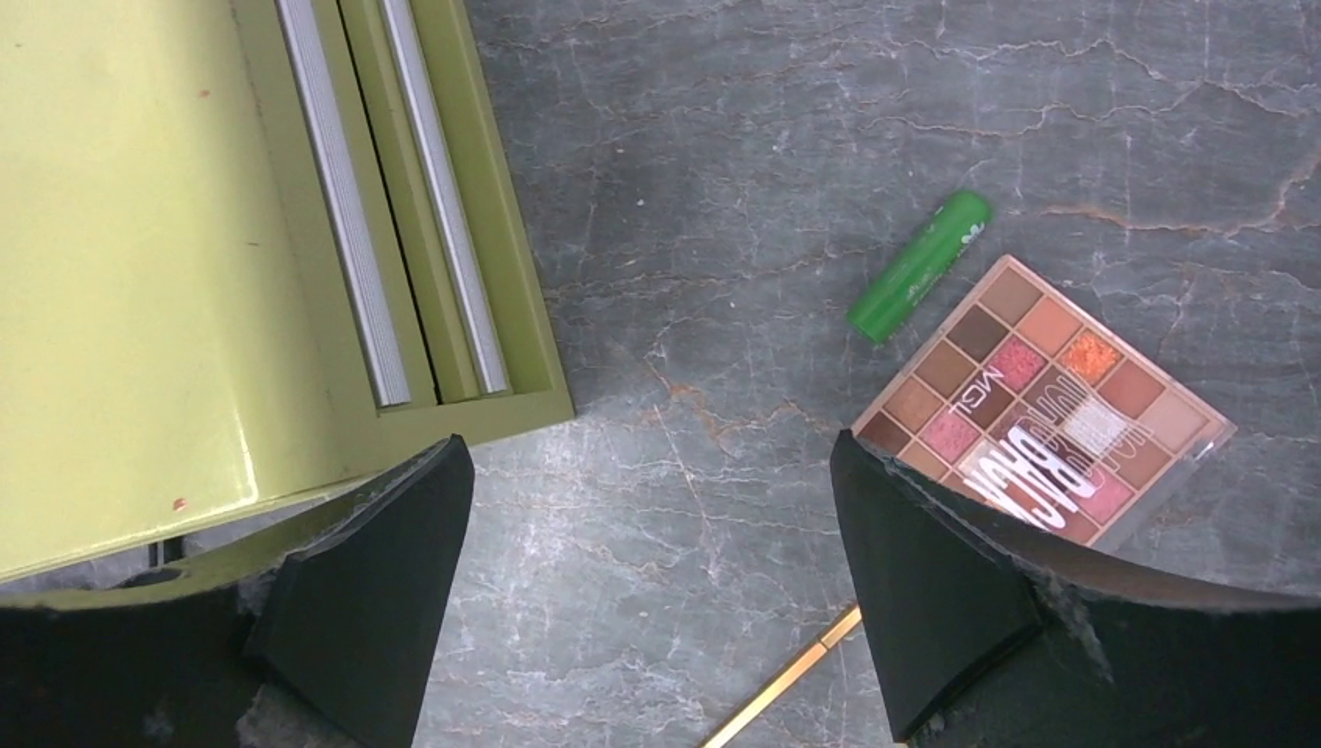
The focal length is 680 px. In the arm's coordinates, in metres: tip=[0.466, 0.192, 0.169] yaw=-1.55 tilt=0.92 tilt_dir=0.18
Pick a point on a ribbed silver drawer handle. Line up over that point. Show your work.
Ribbed silver drawer handle: at (309, 94)
Going straight down, the gripper lands at: (725, 417)
Gap right in the picture ≈ -0.096 m
Gap up in the picture ≈ 0.094 m
Picture right, in the arm's axes = (cos(yaw), sin(yaw)) = (cos(-1.55), sin(-1.55)) = (0.021, -1.000)
Picture up, in the arm's axes = (-sin(yaw), cos(yaw)) = (1.000, 0.021)
Move = gap right × picture right + gap up × picture up = -0.096 × (0.021, -1.000) + 0.094 × (1.000, 0.021) = (0.092, 0.098) m
New position = tip + move = (0.466, 0.192) + (0.092, 0.098) = (0.558, 0.290) m
Distance to move = √(0.092² + 0.098²) = 0.134 m
Lined up before the move (within 0.02 m)? 0.134 ≥ 0.02, so no
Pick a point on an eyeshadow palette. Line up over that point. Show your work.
Eyeshadow palette: at (1030, 412)
Going straight down, the gripper lands at: (725, 417)
Gap right in the picture ≈ 0.123 m
Gap up in the picture ≈ 0.003 m
Picture right, in the arm's axes = (cos(yaw), sin(yaw)) = (cos(-1.55), sin(-1.55)) = (0.021, -1.000)
Picture up, in the arm's axes = (-sin(yaw), cos(yaw)) = (1.000, 0.021)
Move = gap right × picture right + gap up × picture up = 0.123 × (0.021, -1.000) + 0.003 × (1.000, 0.021) = (0.006, -0.123) m
New position = tip + move = (0.466, 0.192) + (0.006, -0.123) = (0.472, 0.069) m
Distance to move = √(0.006² + (-0.123)²) = 0.123 m
Lined up before the move (within 0.02 m)? 0.123 ≥ 0.02, so no
